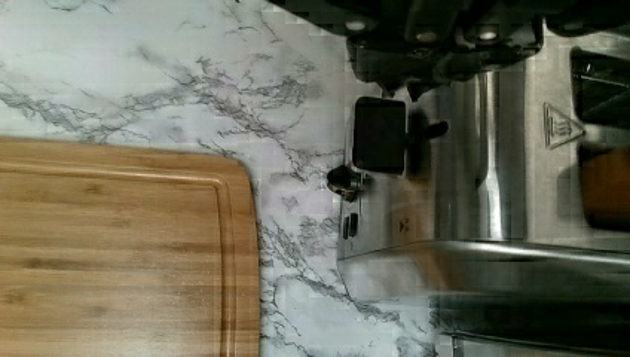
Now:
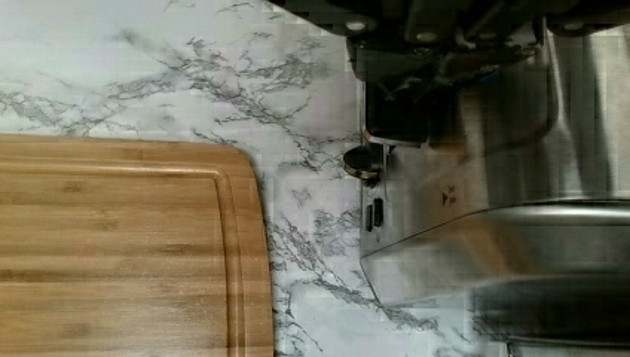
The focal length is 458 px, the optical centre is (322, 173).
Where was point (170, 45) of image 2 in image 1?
[181, 62]
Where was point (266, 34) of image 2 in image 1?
[267, 57]
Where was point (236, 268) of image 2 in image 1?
[231, 264]
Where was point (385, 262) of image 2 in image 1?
[356, 267]
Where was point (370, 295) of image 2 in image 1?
[344, 290]
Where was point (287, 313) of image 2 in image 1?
[272, 302]
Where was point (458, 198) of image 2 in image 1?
[411, 228]
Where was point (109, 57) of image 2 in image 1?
[125, 71]
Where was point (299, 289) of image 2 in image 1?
[283, 283]
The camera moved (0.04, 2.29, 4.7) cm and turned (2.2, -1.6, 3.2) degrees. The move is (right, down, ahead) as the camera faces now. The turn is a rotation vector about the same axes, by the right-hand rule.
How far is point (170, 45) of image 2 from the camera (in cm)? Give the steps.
In image 1: (181, 62)
Lens distortion: small
Corrected for the turn = (181, 62) rotated by (-2.2, 1.6, -3.2) degrees = (191, 89)
Shift in y = 89 − 45 = 44 px
Pixels from centre = 89 − 173 = -84 px
Depth = (focal length × move down − pixels from centre × move ahead) ÷ shift = (458 × 2.29 − (-84) × 4.7) ÷ 44 = (1048.82 − (-394.8)) ÷ 44 = 1443.62 ÷ 44 = 32.8 cm
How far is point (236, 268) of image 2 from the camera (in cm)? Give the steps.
In image 1: (231, 264)
Lens distortion: small
Corrected for the turn = (231, 264) rotated by (-2.2, 1.6, -3.2) degrees = (249, 287)
Shift in y = 287 − 268 = 19 px
Pixels from centre = 287 − 173 = 114 px
Depth = (focal length × move down − pixels from centre × move ahead) ÷ shift = (458 × 2.29 − 114 × 4.7) ÷ 19 = (1048.82 − 535.8) ÷ 19 = 513.02 ÷ 19 = 27.0 cm
